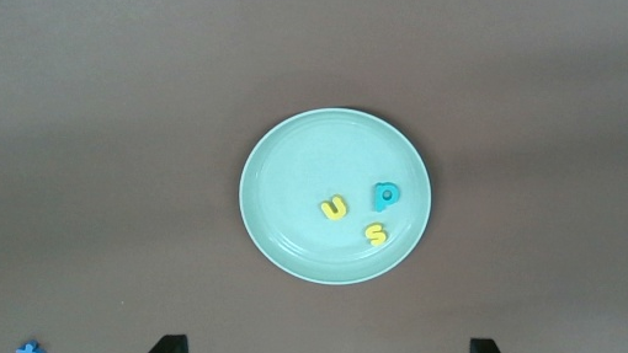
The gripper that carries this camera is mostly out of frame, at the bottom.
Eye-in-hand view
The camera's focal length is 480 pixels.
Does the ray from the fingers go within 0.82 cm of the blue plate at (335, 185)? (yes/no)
No
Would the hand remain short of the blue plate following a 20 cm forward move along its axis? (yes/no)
Yes
